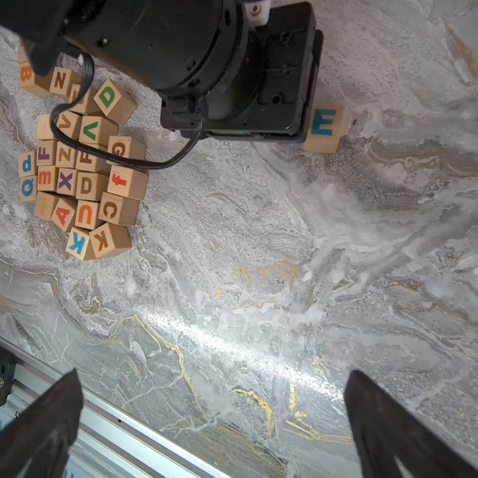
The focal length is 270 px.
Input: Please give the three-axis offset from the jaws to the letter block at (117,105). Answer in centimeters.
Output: 10.6 cm to the left, 7.4 cm up, 27.0 cm forward
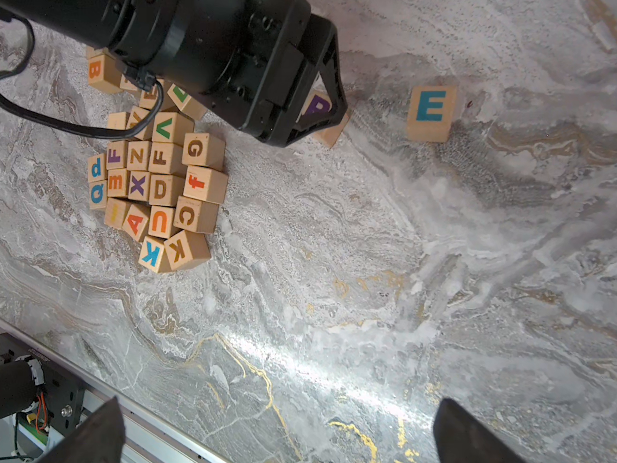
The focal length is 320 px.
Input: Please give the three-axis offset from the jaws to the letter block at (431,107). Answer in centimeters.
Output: 11.1 cm to the right, 6.5 cm up, 17.9 cm forward
